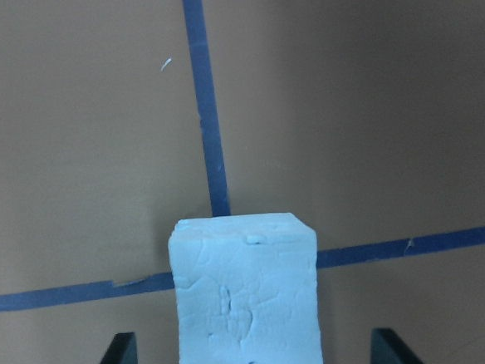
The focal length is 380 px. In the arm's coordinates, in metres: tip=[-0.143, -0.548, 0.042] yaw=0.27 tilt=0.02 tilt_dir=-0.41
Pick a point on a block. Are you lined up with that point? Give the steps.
Block: pixel (244, 269)
Where the gripper would land: (251, 338)
Gap right in the picture ≈ -0.004 m
Gap up in the picture ≈ 0.032 m
Picture right, in the arm's axes = (cos(yaw), sin(yaw)) = (cos(0.27), sin(0.27)) = (0.964, 0.267)
Picture up, in the arm's axes = (-sin(yaw), cos(yaw)) = (-0.267, 0.964)
Move = gap right * picture right + gap up * picture up = -0.004 * (0.964, 0.267) + 0.032 * (-0.267, 0.964) = (-0.012, 0.030) m
New position = tip + move = (-0.143, -0.548) + (-0.012, 0.030) = (-0.155, -0.518) m
Distance to move = sqrt((-0.012)^2 + 0.030^2) = 0.032 m
Lined up (within 0.02 m)? 0.032 >= 0.02, so no
